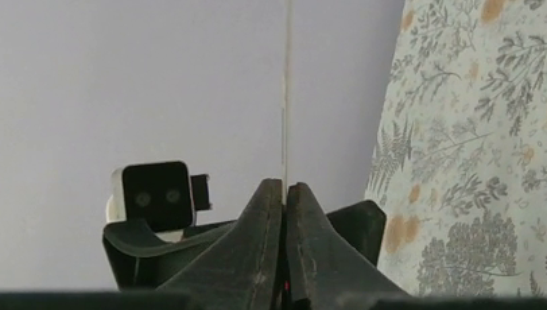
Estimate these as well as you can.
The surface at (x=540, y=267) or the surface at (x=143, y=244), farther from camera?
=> surface at (x=540, y=267)
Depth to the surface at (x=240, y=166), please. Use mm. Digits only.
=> 789
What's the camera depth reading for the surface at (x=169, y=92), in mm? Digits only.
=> 778
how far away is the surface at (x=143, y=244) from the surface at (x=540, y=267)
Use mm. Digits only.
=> 281
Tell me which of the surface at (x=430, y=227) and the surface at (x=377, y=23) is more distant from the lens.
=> surface at (x=377, y=23)
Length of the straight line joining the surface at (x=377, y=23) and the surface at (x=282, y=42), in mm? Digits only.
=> 149
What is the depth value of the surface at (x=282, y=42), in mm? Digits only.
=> 816
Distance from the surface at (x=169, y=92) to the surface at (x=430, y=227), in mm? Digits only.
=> 389
